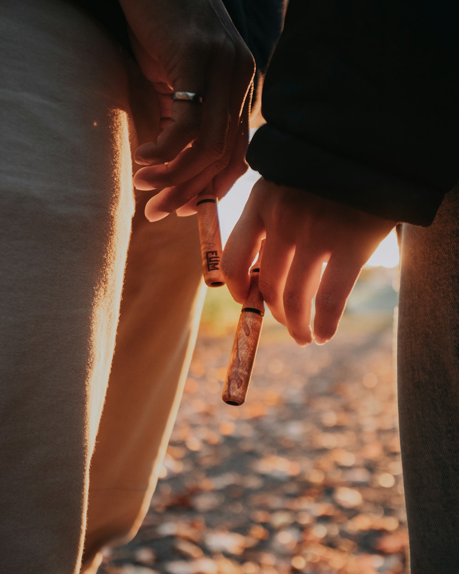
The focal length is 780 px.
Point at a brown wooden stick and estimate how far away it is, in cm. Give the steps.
Position in the image: (245, 341)
Opposite edges: (233, 403), (264, 240)
Span in the image = sqrt((264 - 233)**2 + (403 - 240)**2) = 166 px
Physical span ~ 10.0 cm
Depth = focal length * physical span / span in the image = 780 * 10.0 / 166 = 47.0 cm
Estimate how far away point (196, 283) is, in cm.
63.9
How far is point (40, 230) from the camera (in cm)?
41.9
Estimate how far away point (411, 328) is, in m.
0.500
